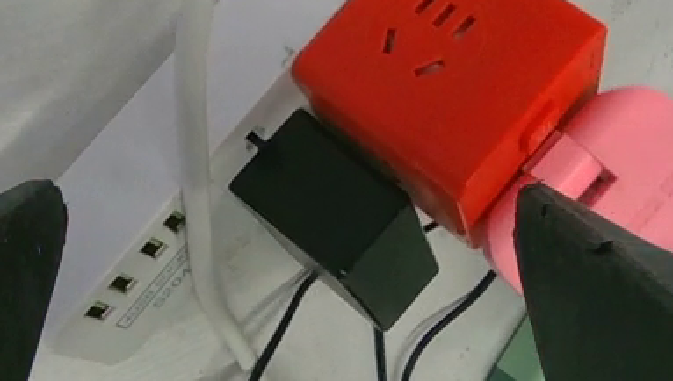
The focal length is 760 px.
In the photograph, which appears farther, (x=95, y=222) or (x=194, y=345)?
(x=194, y=345)

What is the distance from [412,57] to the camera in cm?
19.3

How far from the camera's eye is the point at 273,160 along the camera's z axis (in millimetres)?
212

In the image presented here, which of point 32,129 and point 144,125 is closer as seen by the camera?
point 144,125

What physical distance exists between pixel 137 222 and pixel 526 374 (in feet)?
0.70

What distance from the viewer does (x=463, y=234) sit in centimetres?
20.3

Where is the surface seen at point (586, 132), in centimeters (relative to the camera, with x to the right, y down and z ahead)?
(6.2, -1.5, 19.2)

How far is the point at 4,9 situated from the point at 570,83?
6.24 inches

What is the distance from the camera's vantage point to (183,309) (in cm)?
27.2

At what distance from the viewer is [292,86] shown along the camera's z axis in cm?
20.5

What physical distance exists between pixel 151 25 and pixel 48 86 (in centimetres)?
3.7

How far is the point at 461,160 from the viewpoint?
0.603 ft

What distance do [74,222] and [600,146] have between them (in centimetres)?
13.7

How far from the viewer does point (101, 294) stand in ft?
0.66

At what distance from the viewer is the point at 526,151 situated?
19.1cm

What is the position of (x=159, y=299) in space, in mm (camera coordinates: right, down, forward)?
(-52, 31, 226)

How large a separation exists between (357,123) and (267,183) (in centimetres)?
3.3

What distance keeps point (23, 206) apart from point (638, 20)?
29.2 centimetres

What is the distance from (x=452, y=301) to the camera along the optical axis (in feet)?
1.09

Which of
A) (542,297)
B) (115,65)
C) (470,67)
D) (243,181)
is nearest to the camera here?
(542,297)

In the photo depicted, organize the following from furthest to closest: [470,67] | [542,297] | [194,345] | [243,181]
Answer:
1. [194,345]
2. [243,181]
3. [470,67]
4. [542,297]

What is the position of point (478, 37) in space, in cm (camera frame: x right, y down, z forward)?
(3.6, -3.9, 19.0)

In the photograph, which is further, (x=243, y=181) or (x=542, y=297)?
(x=243, y=181)
